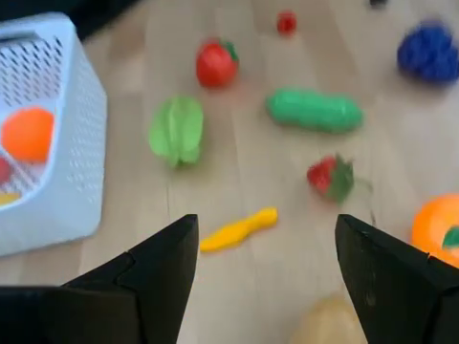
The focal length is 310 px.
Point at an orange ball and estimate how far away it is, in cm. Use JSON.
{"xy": [26, 129], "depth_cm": 27.9}
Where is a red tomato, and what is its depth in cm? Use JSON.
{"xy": [217, 58], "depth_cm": 30.3}
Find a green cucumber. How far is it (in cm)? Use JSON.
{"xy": [302, 108], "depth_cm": 27.6}
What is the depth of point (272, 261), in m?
0.23
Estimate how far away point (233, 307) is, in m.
0.22
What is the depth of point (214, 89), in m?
0.33
